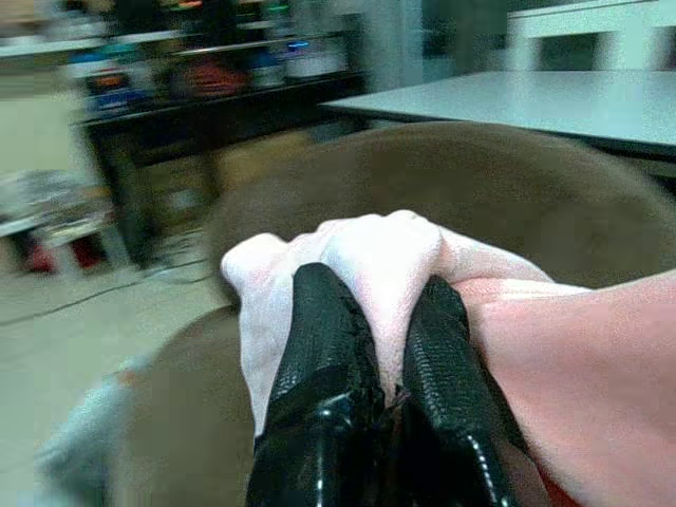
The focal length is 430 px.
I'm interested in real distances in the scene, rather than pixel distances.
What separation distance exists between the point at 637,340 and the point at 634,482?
0.83 inches

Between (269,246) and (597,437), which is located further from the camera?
(269,246)

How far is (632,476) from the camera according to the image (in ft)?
0.208

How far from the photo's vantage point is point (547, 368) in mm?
71

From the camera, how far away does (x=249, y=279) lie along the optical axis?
0.138m

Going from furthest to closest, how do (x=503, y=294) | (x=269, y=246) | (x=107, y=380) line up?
1. (x=107, y=380)
2. (x=269, y=246)
3. (x=503, y=294)

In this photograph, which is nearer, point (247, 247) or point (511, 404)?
point (511, 404)

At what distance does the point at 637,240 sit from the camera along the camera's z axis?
1.406ft

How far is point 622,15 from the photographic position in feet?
3.492

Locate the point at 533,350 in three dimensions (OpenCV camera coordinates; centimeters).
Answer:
(3.4, 1.7, 7.3)

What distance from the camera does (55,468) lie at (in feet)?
2.166

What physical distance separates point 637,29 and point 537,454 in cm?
133.4

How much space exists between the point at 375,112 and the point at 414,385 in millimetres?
1035

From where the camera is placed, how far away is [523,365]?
7.4 centimetres

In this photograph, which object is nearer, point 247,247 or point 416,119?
point 247,247

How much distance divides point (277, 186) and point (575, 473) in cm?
84.0

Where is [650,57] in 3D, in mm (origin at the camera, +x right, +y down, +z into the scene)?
(766, -468, 1048)

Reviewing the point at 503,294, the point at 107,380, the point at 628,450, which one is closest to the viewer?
the point at 628,450

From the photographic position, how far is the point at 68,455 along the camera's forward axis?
2.228ft

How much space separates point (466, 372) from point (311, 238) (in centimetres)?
6.9

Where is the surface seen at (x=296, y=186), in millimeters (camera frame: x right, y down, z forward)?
(-82, -127, 870)

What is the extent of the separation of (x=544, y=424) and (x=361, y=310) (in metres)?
0.035

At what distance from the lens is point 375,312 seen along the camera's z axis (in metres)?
0.071
